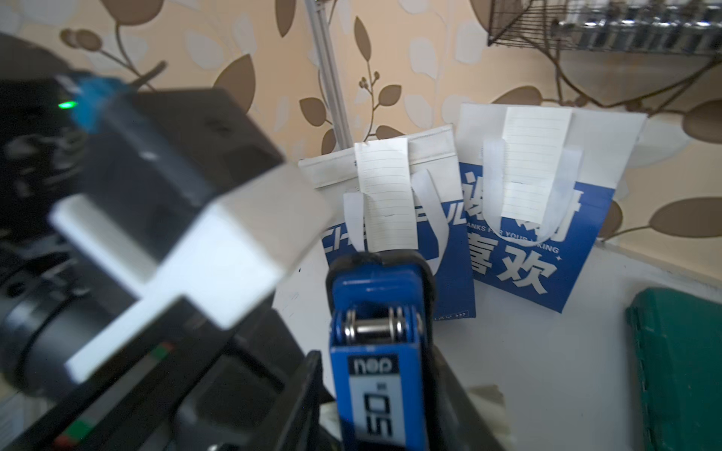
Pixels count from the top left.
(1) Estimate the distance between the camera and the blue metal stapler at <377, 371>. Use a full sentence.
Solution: The depth of the blue metal stapler at <377, 371> is 7.1 cm.
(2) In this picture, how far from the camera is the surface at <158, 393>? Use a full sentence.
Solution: The surface at <158, 393> is at a depth of 8.0 cm.
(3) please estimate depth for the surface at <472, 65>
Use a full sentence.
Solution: The surface at <472, 65> is at a depth of 47.5 cm.
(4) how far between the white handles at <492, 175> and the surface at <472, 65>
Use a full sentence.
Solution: The actual distance between the white handles at <492, 175> and the surface at <472, 65> is close to 24.6 cm.
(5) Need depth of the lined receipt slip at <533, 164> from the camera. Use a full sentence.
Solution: Looking through the camera, the lined receipt slip at <533, 164> is about 33.7 cm away.
